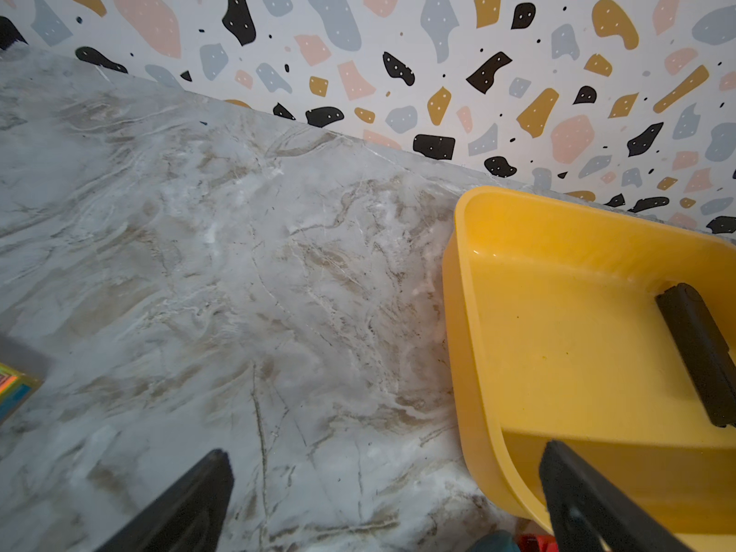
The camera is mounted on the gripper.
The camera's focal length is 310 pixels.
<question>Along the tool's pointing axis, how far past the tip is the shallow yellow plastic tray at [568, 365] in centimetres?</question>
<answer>About 15.7 centimeters.</answer>
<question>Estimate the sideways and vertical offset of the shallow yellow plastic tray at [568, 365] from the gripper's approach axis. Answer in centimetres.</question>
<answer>Shift 16.9 centimeters to the right and 9.7 centimeters down.</answer>
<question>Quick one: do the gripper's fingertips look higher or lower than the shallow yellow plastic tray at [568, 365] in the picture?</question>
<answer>The gripper's fingertips are lower in the picture.</answer>
